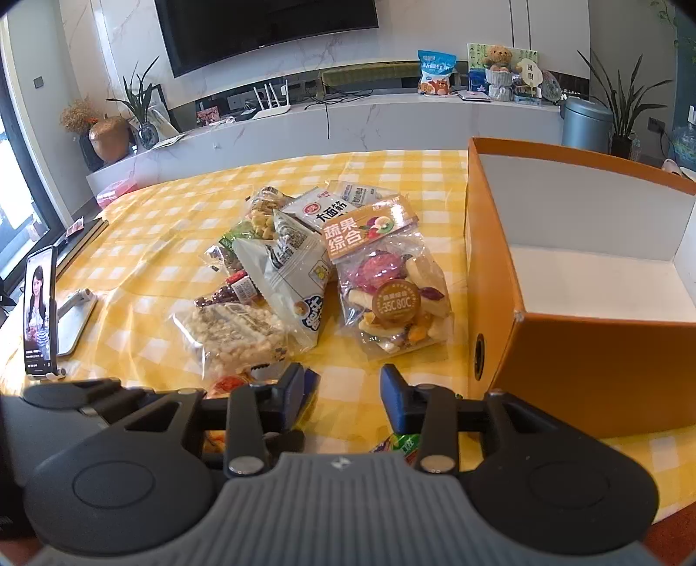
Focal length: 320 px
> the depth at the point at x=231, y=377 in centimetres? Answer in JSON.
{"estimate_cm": 22.2}
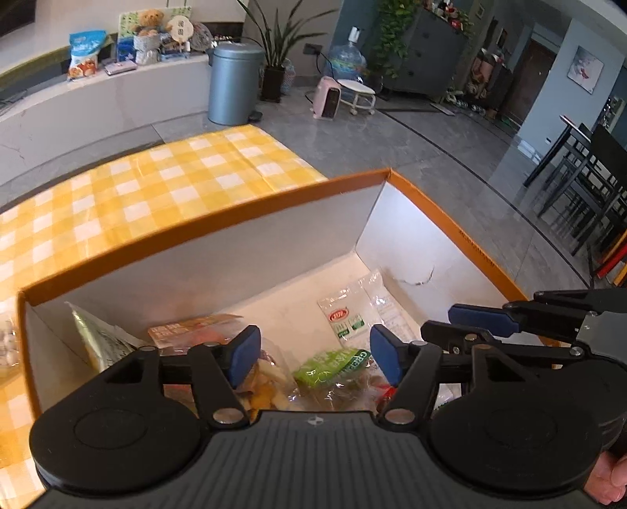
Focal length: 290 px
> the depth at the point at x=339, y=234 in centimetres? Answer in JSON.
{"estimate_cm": 26.7}
